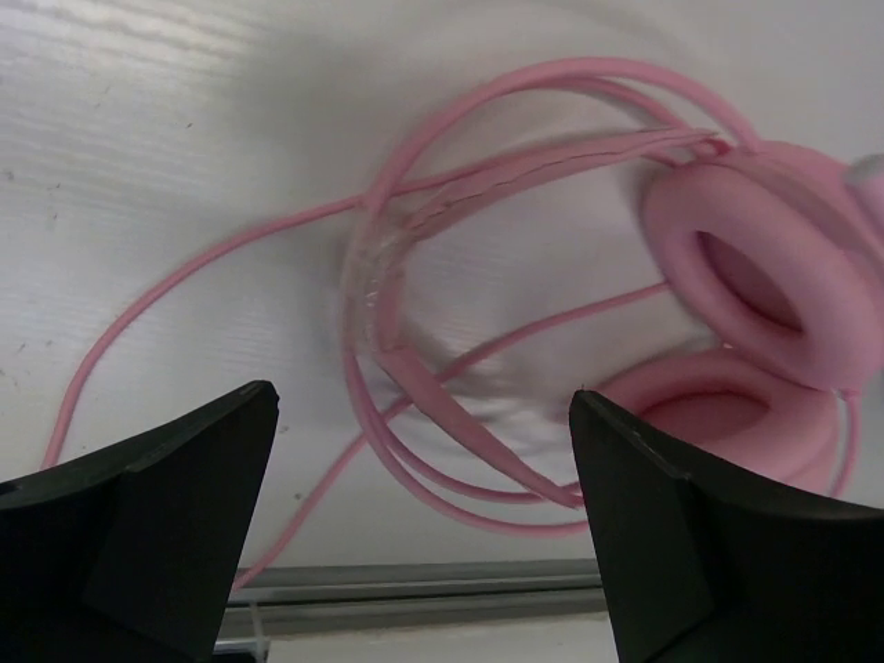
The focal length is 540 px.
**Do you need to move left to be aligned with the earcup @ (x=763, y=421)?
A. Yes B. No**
B

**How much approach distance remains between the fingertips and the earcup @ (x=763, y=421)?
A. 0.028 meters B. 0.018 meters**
A

